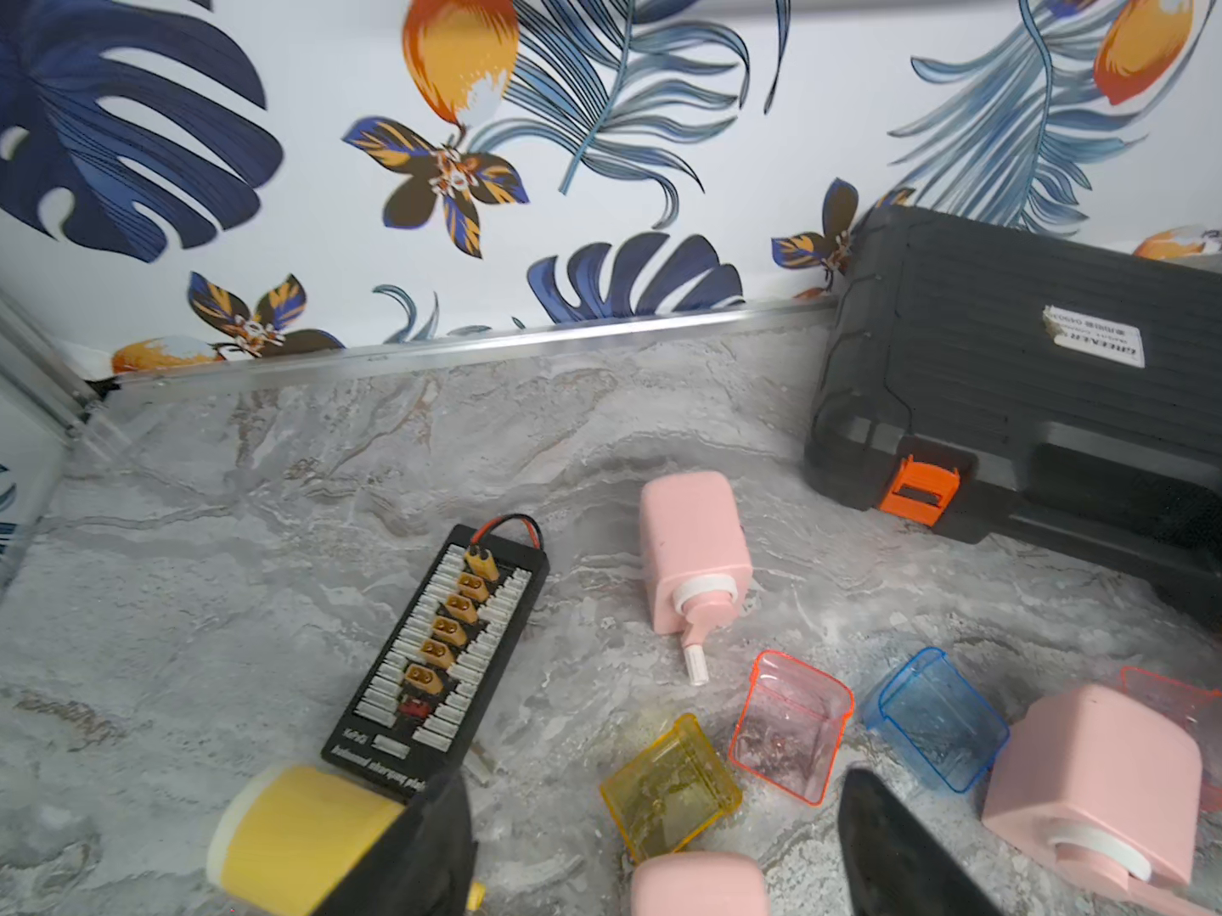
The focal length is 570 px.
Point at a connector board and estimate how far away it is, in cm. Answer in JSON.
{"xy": [411, 719], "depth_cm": 30.9}
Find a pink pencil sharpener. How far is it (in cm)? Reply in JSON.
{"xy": [695, 549], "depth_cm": 30.2}
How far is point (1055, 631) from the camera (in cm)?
36.3
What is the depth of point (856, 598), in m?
0.37
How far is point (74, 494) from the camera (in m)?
0.40
